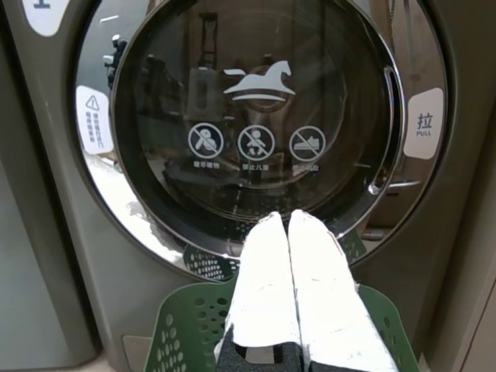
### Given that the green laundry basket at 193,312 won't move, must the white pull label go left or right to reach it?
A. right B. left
B. left

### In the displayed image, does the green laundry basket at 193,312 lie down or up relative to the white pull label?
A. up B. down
B. down

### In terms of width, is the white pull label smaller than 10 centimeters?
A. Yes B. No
A. Yes

